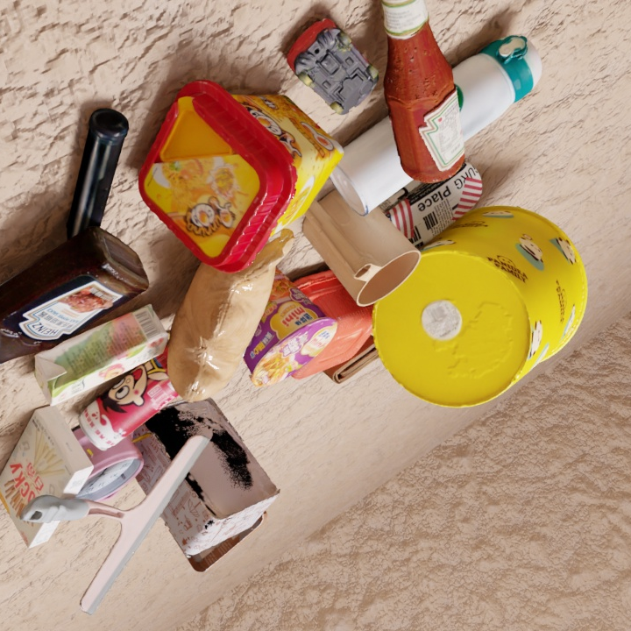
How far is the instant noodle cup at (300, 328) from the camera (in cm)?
102.4
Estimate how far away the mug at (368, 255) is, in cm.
83.7
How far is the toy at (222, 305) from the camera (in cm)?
75.2
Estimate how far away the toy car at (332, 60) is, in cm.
64.0
